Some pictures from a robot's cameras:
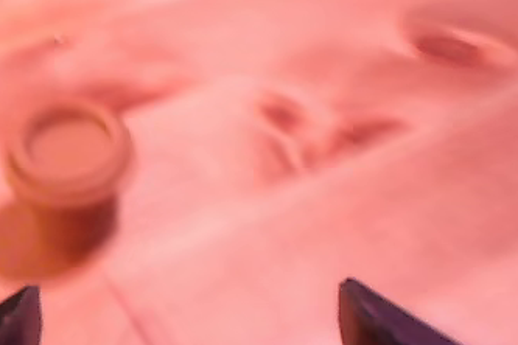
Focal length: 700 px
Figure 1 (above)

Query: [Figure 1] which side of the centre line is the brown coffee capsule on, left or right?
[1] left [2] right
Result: [1]
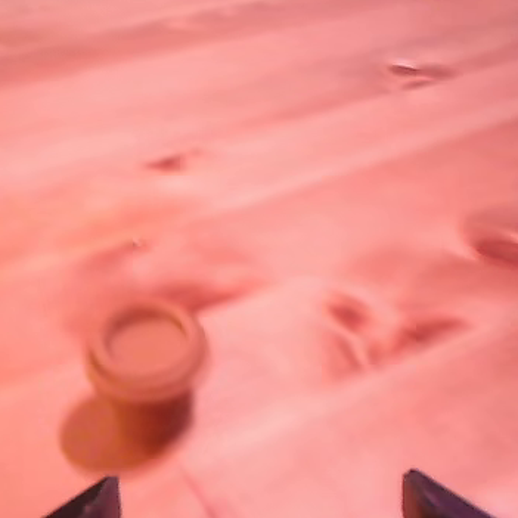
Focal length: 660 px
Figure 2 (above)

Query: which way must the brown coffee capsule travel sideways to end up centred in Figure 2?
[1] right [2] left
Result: [1]
